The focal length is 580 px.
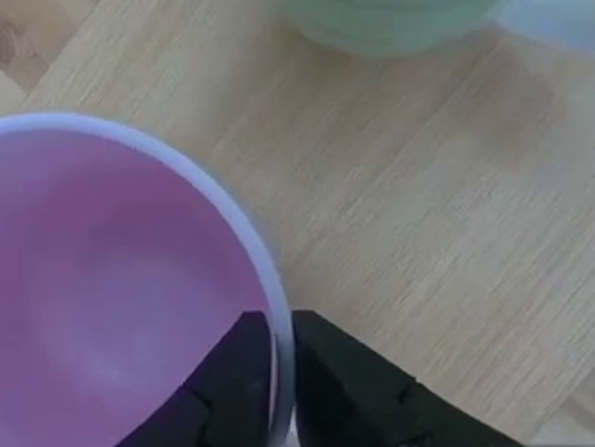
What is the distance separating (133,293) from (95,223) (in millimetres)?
22

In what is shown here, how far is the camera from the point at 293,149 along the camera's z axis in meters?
0.192

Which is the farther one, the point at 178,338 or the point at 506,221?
the point at 506,221

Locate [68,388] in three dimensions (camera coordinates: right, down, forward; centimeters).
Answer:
(-5.8, 4.2, 13.9)

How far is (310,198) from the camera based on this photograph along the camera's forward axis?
19.1 centimetres

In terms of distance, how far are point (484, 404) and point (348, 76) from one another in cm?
11.2

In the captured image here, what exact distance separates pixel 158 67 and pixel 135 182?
7.9 cm

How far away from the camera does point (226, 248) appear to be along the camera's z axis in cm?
14.5

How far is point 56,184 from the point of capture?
0.122 m

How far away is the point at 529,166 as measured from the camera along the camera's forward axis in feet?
0.621

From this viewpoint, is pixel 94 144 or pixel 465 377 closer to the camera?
pixel 94 144

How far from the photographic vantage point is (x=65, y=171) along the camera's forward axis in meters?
0.119

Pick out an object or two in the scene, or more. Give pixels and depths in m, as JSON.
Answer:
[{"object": "purple mug", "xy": [49, 293], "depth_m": 0.140}]

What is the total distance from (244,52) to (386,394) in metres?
0.146

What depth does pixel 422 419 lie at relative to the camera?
67 mm

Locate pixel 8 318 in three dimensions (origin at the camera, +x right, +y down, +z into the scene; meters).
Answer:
(-0.069, 0.023, 0.131)

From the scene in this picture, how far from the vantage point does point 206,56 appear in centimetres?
19.3

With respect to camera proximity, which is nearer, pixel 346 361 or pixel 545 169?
pixel 346 361
